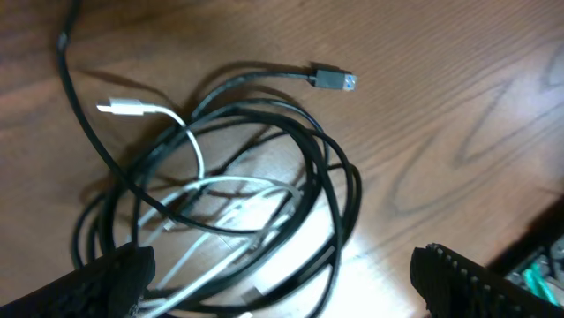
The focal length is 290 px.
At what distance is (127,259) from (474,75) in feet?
1.095

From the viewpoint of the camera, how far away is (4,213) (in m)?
0.187

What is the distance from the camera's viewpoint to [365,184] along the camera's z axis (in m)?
0.271

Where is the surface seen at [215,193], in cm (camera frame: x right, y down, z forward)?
(-5.2, 2.7, 22.8)

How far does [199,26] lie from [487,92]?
29.0cm

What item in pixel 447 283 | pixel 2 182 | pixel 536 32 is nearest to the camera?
pixel 447 283

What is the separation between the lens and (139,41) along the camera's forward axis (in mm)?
192

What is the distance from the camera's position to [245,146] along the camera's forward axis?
0.228m

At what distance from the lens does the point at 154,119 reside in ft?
0.668

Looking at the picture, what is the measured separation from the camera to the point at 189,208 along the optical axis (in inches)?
8.76

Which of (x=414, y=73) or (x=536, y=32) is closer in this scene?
(x=414, y=73)

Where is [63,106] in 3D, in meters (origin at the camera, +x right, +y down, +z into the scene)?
(-0.142, -0.034, 0.185)

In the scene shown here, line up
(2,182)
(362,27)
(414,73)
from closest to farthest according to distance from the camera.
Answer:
(2,182) < (362,27) < (414,73)

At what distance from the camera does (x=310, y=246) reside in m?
0.266

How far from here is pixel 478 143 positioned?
12.04 inches

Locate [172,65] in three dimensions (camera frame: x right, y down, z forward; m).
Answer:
(-0.077, -0.065, 0.201)

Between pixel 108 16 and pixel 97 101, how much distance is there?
0.055 metres

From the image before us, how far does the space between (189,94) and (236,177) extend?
7.3cm

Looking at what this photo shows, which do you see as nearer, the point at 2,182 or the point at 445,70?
the point at 2,182

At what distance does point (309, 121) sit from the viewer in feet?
0.787

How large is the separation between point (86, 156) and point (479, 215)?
394mm

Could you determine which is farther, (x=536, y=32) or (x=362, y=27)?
(x=536, y=32)

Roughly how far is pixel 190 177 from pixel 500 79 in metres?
0.326
